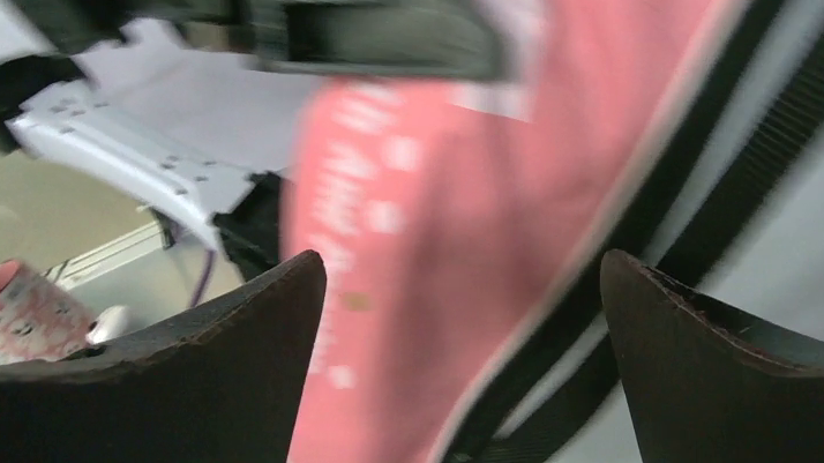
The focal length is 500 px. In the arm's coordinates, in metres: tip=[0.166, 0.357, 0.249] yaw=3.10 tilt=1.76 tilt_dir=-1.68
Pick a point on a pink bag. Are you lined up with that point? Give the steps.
Pink bag: pixel (466, 179)
Spot straight below the gripper: (499, 335)
Offset right in the image ≈ 0.007 m (measured parallel to the ground, though from here the point appears left of the landing spot)
Offset up in the image ≈ 0.023 m
Image right, in the arm's axes = (cos(yaw), sin(yaw)) = (cos(3.10), sin(3.10)) = (-0.999, 0.042)
Image up, in the arm's axes = (-sin(yaw), cos(yaw)) = (-0.042, -0.999)
Move = offset right × image right + offset up × image up = 0.007 × (-0.999, 0.042) + 0.023 × (-0.042, -0.999) = (-0.008, -0.023) m
Target = tip + move = (0.166, 0.357) + (-0.008, -0.023) = (0.158, 0.334) m
Distance to move = √((-0.008)² + (-0.023)²) = 0.024 m
Lined up (within 0.02 m)? 0.024 ≥ 0.02, so no
